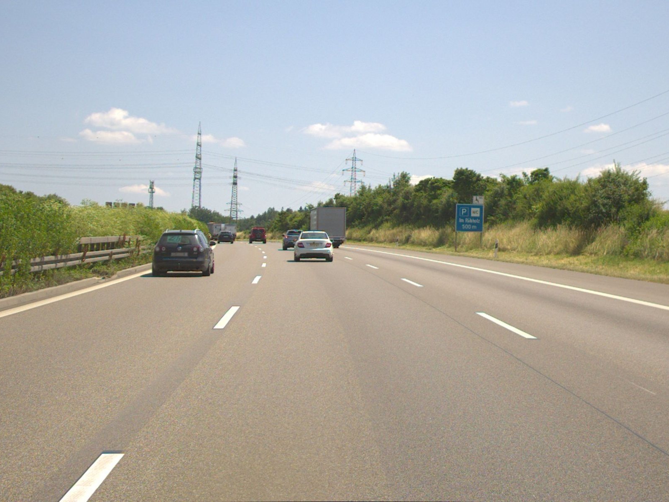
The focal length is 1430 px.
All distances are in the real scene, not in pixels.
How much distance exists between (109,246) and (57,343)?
93.7ft

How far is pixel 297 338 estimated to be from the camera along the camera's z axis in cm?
1933

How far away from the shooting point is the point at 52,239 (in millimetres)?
31957

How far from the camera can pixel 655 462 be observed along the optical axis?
9.34m

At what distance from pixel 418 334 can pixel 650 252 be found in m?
41.1

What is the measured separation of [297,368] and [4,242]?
47.1 ft

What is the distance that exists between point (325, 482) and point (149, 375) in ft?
20.1

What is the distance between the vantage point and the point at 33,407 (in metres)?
11.8

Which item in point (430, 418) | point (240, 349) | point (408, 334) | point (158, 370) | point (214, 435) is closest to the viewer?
point (214, 435)

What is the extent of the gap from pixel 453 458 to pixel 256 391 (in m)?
3.93

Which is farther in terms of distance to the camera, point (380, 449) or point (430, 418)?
point (430, 418)

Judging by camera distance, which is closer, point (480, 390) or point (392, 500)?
point (392, 500)

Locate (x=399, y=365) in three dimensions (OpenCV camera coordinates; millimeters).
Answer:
(722, 1260, 15800)

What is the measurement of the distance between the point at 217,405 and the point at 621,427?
337 centimetres

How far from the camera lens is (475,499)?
8015mm

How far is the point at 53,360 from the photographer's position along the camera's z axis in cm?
1588

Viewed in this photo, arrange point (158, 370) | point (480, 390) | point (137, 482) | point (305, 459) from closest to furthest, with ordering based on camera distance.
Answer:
point (137, 482)
point (305, 459)
point (480, 390)
point (158, 370)

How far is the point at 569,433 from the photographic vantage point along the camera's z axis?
34.9ft

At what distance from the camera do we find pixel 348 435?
10.4 metres

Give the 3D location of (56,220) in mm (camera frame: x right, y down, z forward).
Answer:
(-6304, -693, 32515)

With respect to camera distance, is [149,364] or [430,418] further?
[149,364]

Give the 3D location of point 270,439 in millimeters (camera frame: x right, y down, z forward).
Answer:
(-456, 1330, 10169)

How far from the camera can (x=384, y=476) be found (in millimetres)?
8668
